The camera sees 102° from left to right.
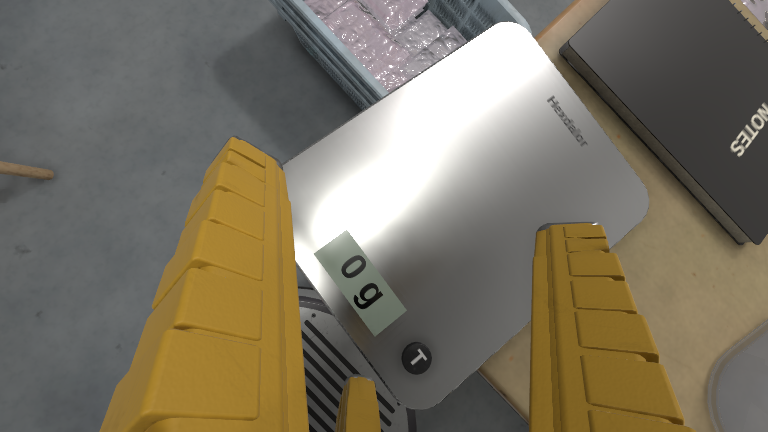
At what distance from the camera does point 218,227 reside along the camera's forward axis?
65 mm

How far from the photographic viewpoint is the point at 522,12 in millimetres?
1106

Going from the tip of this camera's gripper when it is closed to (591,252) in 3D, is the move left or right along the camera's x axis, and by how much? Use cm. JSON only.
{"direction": "right", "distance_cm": 6.1}

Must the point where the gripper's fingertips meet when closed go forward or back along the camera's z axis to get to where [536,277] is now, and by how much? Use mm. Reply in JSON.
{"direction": "back", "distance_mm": 38}

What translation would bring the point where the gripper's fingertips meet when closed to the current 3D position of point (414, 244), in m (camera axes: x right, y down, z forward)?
(0.015, -0.007, 0.057)

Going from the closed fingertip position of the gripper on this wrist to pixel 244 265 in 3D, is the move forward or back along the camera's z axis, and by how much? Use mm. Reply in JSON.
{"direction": "back", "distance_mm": 70}

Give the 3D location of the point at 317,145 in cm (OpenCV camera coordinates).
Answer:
(-4.0, -4.3, 18.9)

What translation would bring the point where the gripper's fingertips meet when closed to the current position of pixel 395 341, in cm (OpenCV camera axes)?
(0.3, 4.9, 4.9)

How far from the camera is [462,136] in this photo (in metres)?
0.202

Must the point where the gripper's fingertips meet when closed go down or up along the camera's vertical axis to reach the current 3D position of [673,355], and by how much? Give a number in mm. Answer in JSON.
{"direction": "down", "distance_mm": 76}

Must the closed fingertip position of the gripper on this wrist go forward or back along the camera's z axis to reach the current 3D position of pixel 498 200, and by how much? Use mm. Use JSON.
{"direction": "forward", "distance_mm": 67}

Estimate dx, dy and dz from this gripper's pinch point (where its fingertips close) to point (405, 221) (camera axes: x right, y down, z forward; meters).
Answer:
(0.010, -0.021, 0.057)

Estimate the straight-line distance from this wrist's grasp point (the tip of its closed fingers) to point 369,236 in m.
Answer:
0.056

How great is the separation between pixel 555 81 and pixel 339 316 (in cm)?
21.2

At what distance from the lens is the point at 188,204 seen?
2.820 feet

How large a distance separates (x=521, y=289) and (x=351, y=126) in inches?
5.80

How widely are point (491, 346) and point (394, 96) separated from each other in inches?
6.56

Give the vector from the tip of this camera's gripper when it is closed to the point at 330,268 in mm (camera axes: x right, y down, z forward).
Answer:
(-35, 6, 48)

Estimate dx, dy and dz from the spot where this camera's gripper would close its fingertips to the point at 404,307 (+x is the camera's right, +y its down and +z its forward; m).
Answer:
(0.009, 0.030, 0.051)

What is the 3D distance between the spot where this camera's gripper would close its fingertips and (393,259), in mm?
54
